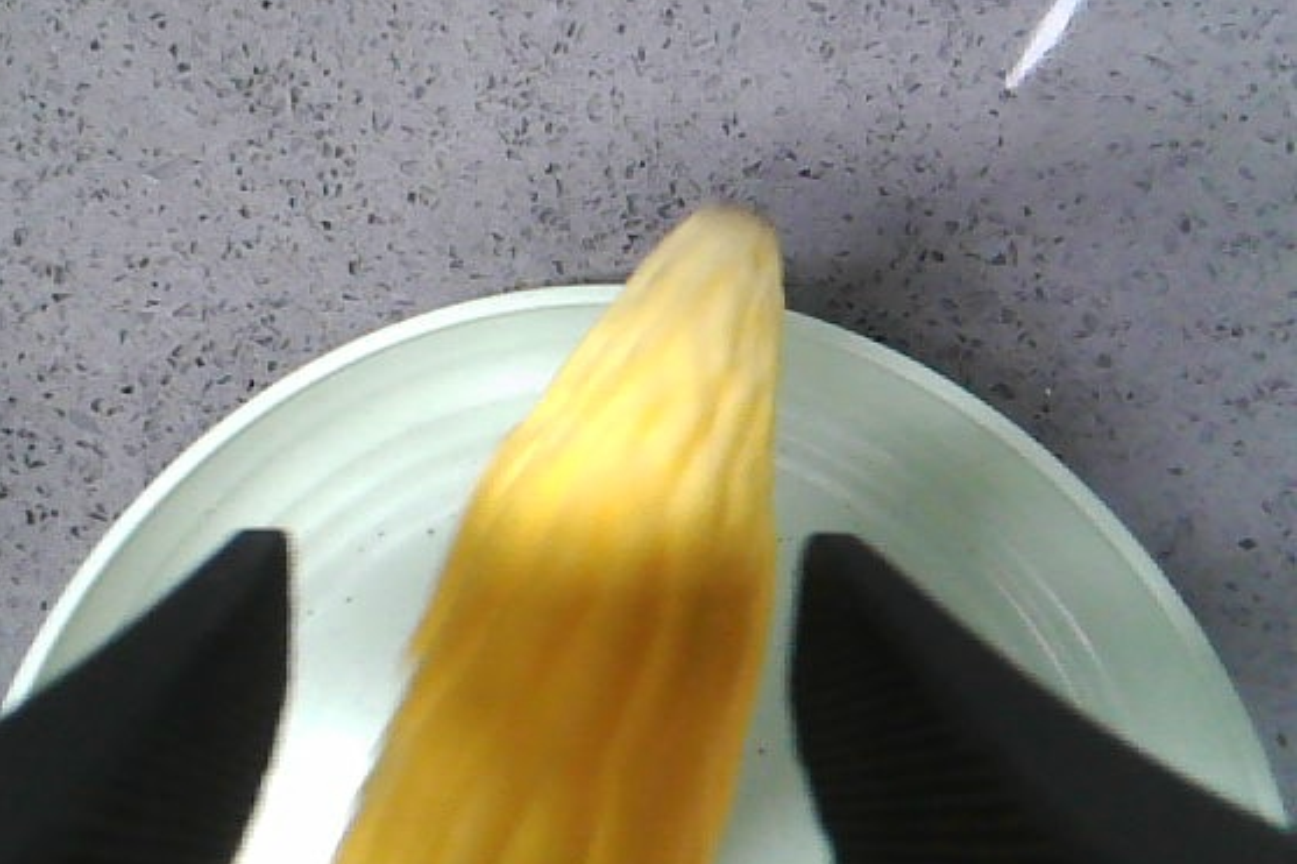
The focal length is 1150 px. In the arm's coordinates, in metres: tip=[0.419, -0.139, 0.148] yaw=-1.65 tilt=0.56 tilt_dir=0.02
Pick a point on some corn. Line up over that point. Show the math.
Corn: at (548, 785)
Spot straight below the gripper: (552, 618)
Error right in the image: about 0.000 m
Error up in the image: about -0.016 m
Image right, in the arm's axes = (cos(yaw), sin(yaw)) = (cos(-1.65), sin(-1.65)) = (-0.079, -0.997)
Image up, in the arm's axes = (-sin(yaw), cos(yaw)) = (0.997, -0.079)
Move = error right * image right + error up * image up = 0.000 * (-0.079, -0.997) + (-0.016) * (0.997, -0.079) = (-0.016, 0.001) m
New position = tip + move = (0.419, -0.139) + (-0.016, 0.001) = (0.403, -0.138) m
Distance to move = sqrt((-0.016)^2 + 0.001^2) = 0.016 m
Lined up before moving (within 0.02 m)? 0.016 < 0.02, so yes
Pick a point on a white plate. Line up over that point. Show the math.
White plate: at (357, 457)
Spot straight below the gripper: (552, 618)
Error right in the image: about -0.036 m
Error up in the image: about 0.022 m
Image right, in the arm's axes = (cos(yaw), sin(yaw)) = (cos(-1.65), sin(-1.65)) = (-0.079, -0.997)
Image up, in the arm's axes = (-sin(yaw), cos(yaw)) = (0.997, -0.079)
Move = error right * image right + error up * image up = -0.036 * (-0.079, -0.997) + 0.022 * (0.997, -0.079) = (0.025, 0.034) m
New position = tip + move = (0.419, -0.139) + (0.025, 0.034) = (0.444, -0.105) m
Distance to move = sqrt(0.025^2 + 0.034^2) = 0.042 m
Lined up before moving (within 0.02 m)? 0.042 >= 0.02, so no
